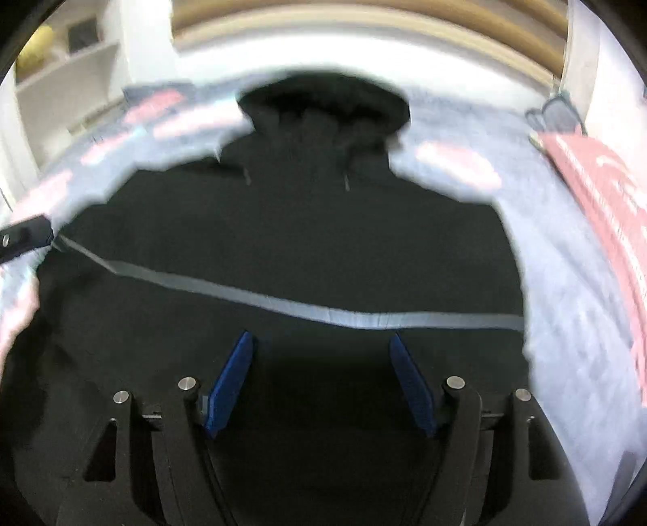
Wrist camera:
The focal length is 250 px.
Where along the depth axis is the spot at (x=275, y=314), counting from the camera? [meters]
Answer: about 0.153 meters
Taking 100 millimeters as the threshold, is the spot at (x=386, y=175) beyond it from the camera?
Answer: yes
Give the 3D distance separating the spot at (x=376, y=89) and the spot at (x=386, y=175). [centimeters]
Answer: about 16.9 centimeters
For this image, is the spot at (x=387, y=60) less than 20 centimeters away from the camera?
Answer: no
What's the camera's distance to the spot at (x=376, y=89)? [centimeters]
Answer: about 29.0 centimeters
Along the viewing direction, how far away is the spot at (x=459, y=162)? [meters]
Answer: about 0.338 meters
